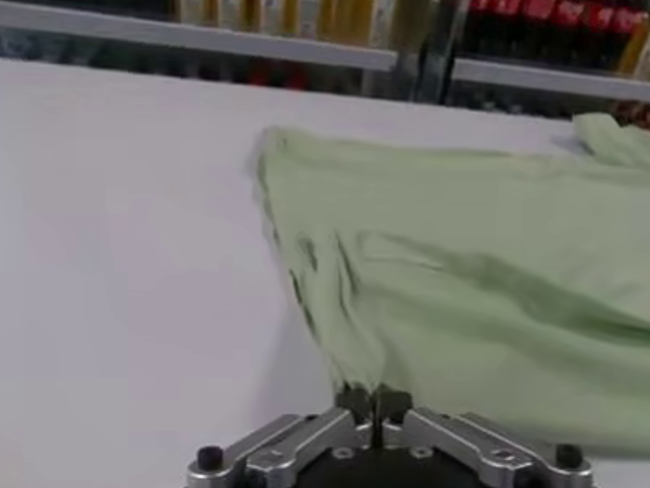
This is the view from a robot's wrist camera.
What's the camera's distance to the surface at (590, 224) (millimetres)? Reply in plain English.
Depth: 426 mm.
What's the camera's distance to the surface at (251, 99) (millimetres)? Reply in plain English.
Depth: 550 mm.
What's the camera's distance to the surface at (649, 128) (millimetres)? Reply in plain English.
Depth: 1385 mm.
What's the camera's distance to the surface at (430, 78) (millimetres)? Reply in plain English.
Depth: 1053 mm.
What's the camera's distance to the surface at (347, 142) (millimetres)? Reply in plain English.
Depth: 475 mm.
